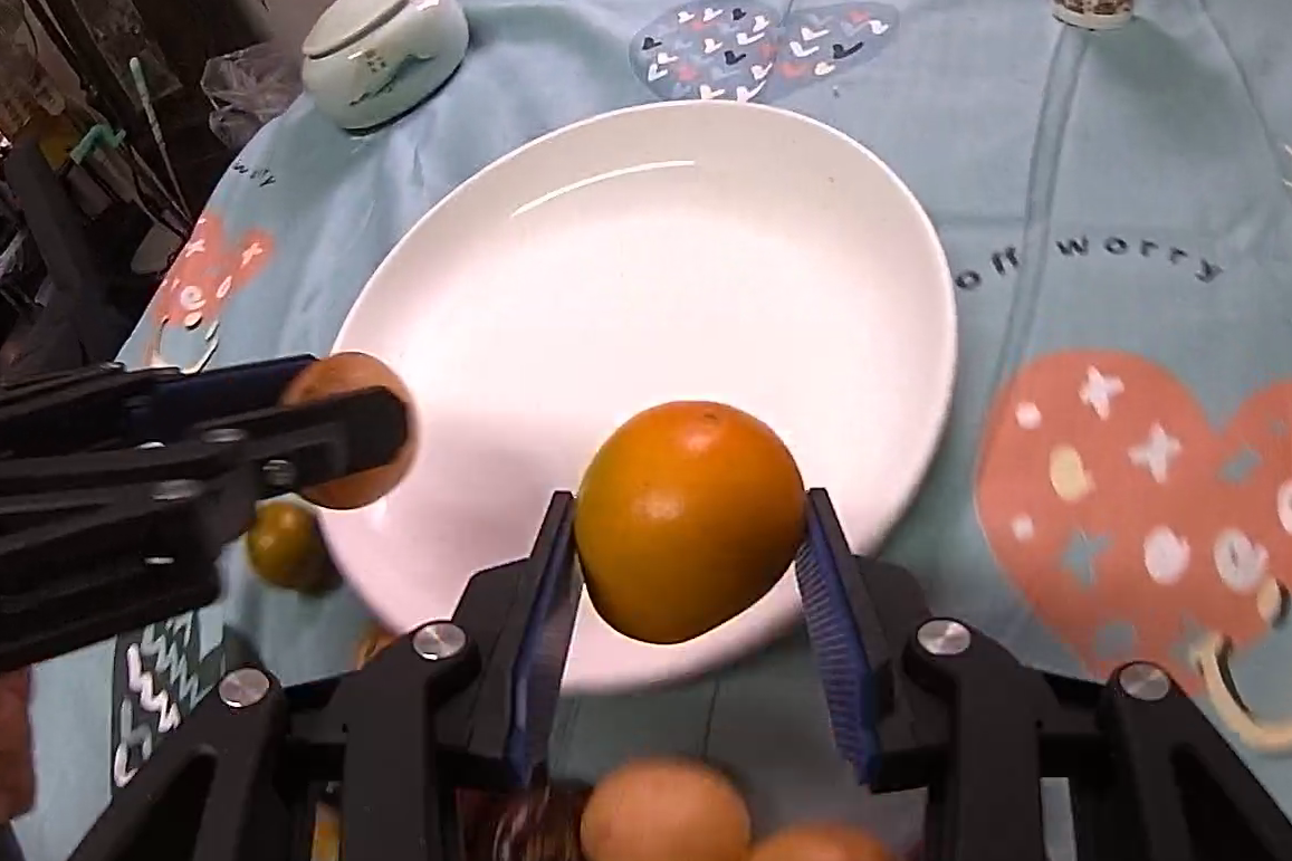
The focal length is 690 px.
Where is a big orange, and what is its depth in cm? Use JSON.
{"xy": [688, 522], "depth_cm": 9.8}
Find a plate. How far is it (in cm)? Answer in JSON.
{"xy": [737, 255], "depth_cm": 28.4}
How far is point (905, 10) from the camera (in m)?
0.370
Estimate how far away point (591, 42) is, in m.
0.435
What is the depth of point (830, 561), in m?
0.098
